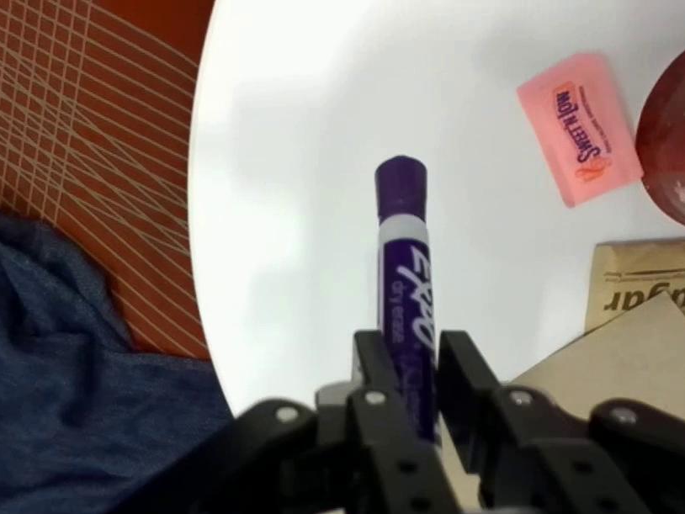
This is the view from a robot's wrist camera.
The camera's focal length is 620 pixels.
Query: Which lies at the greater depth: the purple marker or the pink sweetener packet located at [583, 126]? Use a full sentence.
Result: Comparing how far the purple marker and the pink sweetener packet located at [583, 126] are from the camera, the farther is the pink sweetener packet.
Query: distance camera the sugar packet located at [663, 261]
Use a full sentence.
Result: The z-distance from the camera to the sugar packet located at [663, 261] is 0.295 m.
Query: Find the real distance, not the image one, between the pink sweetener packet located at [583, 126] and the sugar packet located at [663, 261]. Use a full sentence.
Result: The segment joining the pink sweetener packet located at [583, 126] and the sugar packet located at [663, 261] has a length of 0.078 m.
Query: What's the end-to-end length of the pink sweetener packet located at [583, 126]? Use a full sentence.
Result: The true length of the pink sweetener packet located at [583, 126], not its pixel size, is 0.063 m.
